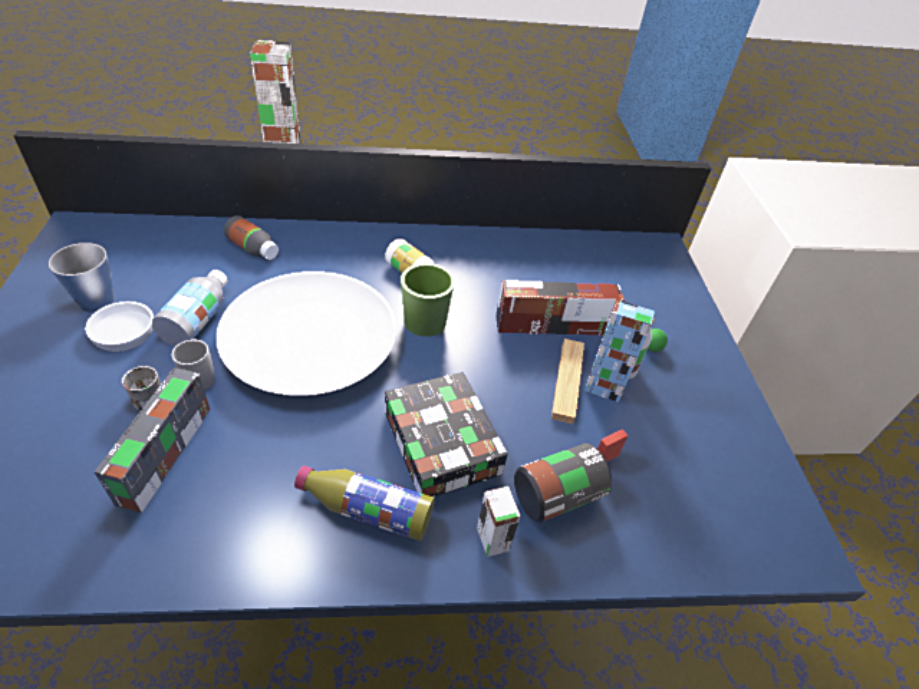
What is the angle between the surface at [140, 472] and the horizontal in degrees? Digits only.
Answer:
90
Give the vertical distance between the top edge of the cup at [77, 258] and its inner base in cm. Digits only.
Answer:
9
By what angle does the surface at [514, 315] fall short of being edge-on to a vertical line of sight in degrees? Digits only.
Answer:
0
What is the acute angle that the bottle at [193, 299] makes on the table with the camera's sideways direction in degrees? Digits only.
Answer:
75
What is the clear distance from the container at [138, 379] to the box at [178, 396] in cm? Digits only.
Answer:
3
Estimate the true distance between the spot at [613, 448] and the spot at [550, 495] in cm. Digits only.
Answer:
15
